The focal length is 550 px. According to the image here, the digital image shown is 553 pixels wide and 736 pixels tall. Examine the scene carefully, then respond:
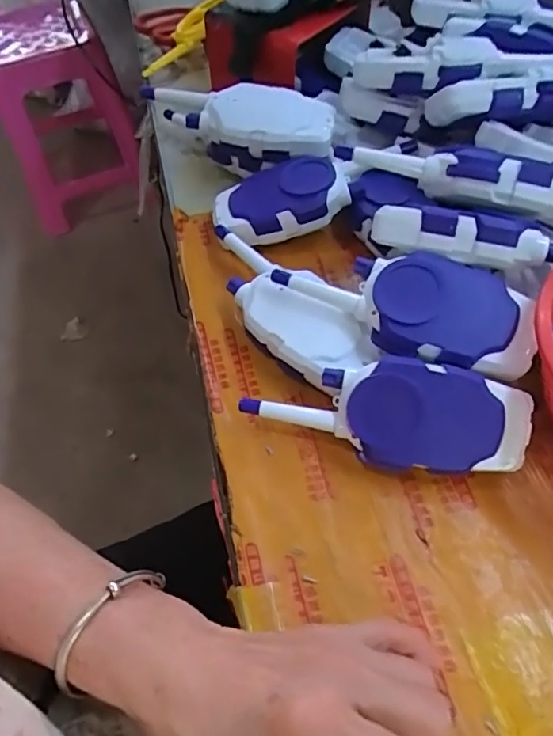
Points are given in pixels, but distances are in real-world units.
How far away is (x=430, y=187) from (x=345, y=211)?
80 millimetres

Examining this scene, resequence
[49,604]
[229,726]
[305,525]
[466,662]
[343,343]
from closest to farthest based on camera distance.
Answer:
[229,726] → [49,604] → [466,662] → [305,525] → [343,343]

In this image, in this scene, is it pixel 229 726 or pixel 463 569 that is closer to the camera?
pixel 229 726

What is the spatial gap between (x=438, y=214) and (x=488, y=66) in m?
0.153

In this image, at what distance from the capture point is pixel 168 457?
1.197m

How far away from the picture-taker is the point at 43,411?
122.1 cm

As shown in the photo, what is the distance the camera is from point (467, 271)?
1.128ft

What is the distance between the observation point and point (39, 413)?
1226 millimetres

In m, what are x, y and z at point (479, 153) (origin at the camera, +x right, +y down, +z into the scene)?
(0.130, -0.137, 0.350)

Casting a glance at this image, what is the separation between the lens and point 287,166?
0.442m

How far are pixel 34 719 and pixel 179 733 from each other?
2.89 inches

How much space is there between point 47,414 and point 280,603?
1.052m

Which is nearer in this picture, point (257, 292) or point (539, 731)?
point (539, 731)

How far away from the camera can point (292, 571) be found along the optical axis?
1.019 ft

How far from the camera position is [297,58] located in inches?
19.23

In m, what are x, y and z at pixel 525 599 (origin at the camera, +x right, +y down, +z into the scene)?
(0.135, 0.126, 0.297)

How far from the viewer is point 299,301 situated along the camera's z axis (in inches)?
14.64

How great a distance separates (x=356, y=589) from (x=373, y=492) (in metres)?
0.058

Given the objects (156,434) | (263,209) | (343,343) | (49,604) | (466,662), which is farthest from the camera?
(156,434)

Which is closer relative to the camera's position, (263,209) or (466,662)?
(466,662)

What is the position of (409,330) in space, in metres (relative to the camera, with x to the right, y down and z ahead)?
(0.081, -0.023, 0.333)

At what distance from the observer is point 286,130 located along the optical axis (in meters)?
0.437

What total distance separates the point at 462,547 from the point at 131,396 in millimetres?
1046
